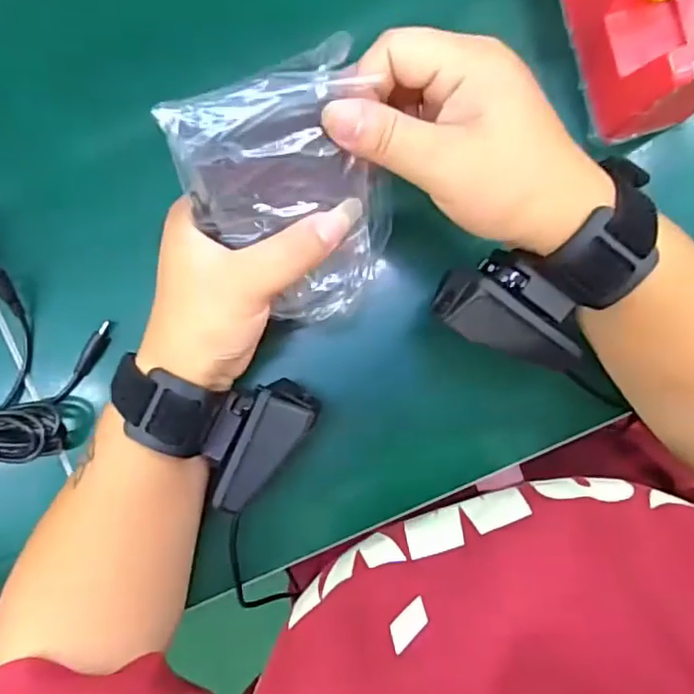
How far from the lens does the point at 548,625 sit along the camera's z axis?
21.6 cm

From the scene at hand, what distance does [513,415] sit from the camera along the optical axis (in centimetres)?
38.0

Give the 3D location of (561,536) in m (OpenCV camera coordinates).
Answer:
(0.086, 0.077, 0.248)

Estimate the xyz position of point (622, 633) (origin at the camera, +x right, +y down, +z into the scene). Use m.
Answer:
(0.091, 0.094, 0.202)

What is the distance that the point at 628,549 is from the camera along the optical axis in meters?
0.233

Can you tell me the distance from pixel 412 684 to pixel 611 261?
17.0 cm

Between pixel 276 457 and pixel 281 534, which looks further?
pixel 281 534

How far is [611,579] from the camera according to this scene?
22.2 centimetres

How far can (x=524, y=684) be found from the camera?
20.0cm

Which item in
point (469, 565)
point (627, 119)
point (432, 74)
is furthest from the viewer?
point (627, 119)

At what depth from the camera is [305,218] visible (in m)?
0.259

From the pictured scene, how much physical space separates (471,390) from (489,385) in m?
0.011

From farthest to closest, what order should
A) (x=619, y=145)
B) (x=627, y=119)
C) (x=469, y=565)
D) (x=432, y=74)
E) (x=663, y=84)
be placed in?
(x=619, y=145) → (x=627, y=119) → (x=663, y=84) → (x=469, y=565) → (x=432, y=74)

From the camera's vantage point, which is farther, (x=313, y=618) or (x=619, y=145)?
(x=619, y=145)

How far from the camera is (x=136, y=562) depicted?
29.0 centimetres

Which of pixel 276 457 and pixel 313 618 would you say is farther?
pixel 276 457

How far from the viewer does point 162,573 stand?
1.003 ft

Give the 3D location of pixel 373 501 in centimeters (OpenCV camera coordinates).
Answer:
(1.7, 9.8, 38.7)

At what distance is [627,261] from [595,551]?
11.2 cm

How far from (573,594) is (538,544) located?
1.14 inches

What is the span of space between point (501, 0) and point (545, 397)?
230mm

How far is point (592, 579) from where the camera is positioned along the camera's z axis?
0.226 m

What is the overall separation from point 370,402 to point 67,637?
8.12 inches
